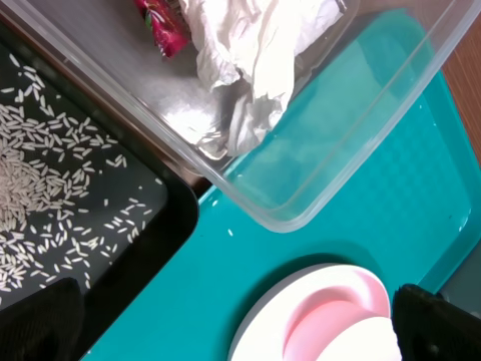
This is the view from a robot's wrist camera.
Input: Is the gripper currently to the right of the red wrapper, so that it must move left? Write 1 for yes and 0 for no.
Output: 1
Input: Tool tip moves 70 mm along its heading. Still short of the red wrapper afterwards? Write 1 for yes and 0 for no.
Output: 1
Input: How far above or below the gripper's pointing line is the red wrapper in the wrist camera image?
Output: up 72 mm
